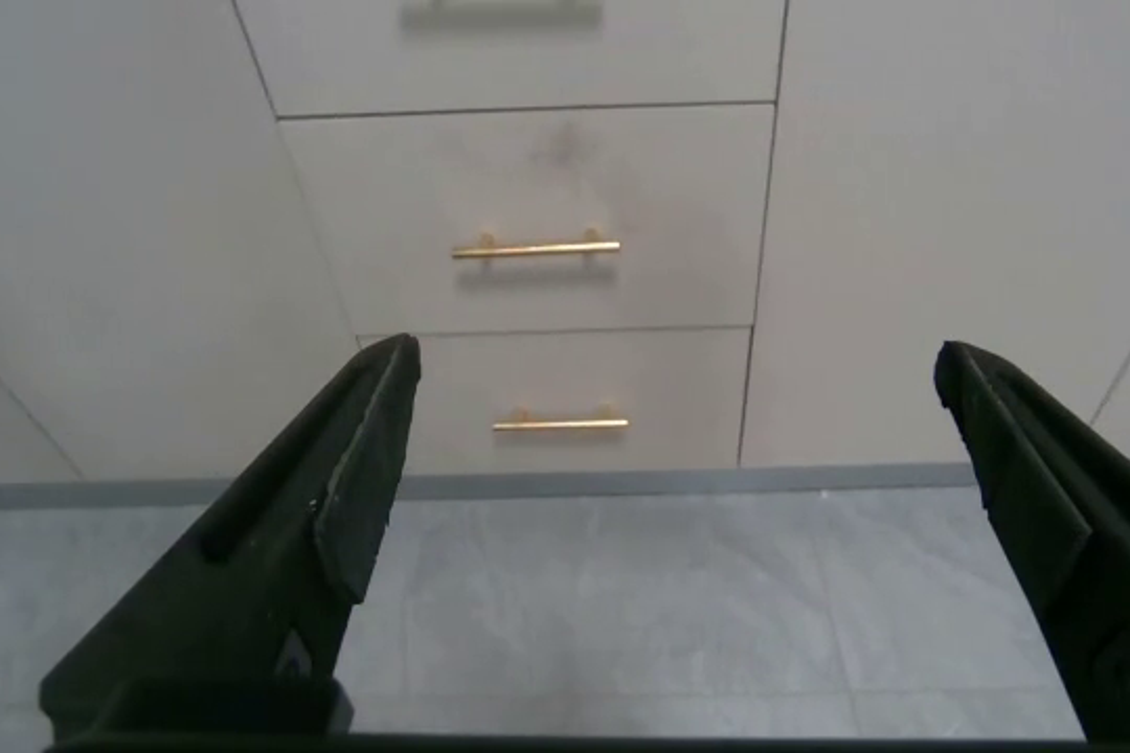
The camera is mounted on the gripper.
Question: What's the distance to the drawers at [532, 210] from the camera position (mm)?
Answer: About 547 millimetres

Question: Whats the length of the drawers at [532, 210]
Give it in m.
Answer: About 0.356 metres

